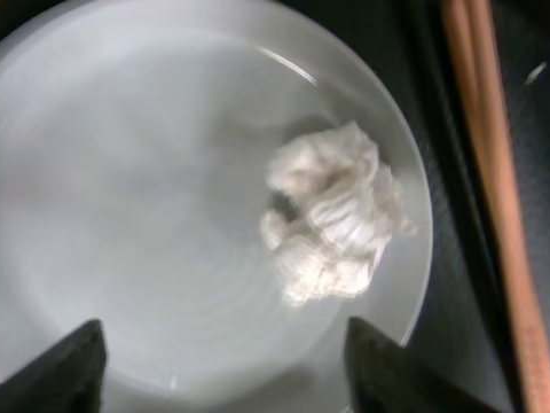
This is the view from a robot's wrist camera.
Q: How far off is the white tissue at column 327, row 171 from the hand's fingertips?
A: around 3.4 in
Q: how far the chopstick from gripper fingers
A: around 5.7 in
